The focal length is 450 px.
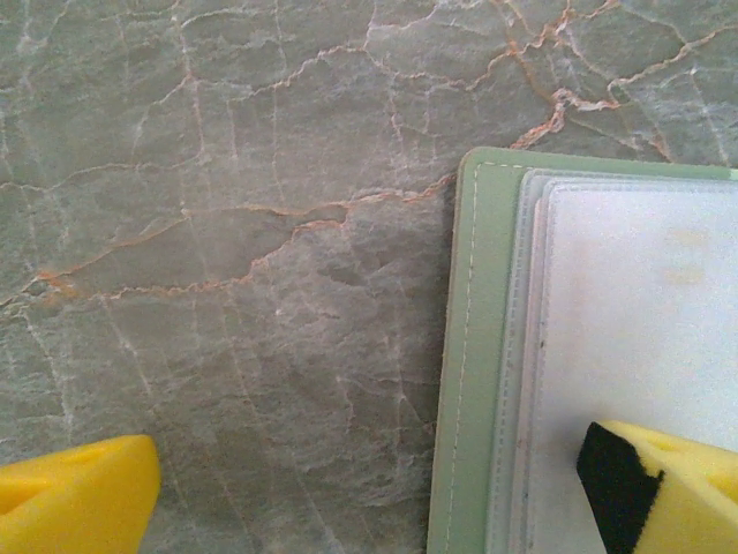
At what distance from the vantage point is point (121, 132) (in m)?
0.105

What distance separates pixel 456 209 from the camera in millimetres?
102

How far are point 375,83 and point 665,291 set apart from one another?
3.09 inches

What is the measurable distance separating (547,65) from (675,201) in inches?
1.61

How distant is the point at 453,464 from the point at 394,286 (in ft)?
0.140

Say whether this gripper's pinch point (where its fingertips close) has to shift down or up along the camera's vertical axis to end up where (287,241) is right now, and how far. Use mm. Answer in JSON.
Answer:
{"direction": "up", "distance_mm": 43}

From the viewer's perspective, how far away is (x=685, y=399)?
0.099 m

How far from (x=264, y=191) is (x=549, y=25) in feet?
0.244

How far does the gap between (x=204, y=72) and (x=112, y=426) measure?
0.280ft

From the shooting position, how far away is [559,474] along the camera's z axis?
0.333 ft

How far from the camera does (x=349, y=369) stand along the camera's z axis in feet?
0.340

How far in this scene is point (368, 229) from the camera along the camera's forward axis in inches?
4.06

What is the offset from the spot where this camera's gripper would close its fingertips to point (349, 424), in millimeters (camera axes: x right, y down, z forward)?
(-4, -1, 10)

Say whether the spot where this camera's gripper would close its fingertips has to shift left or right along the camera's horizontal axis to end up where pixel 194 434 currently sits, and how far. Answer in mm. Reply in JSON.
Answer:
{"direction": "left", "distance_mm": 41}

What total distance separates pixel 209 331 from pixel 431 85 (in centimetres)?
7.6

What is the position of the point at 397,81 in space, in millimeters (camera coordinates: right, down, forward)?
(8, -45, 102)

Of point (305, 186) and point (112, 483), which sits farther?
point (305, 186)

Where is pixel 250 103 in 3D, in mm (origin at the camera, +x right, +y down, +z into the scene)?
(-26, -40, 104)

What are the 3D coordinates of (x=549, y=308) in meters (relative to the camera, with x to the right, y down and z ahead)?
(0.041, 0.007, 0.099)

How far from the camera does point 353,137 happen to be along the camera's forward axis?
0.337 feet

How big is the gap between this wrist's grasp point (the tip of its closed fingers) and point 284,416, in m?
0.022

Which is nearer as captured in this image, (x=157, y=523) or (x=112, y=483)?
(x=112, y=483)

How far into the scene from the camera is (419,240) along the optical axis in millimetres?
103

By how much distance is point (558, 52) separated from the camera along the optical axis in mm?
101
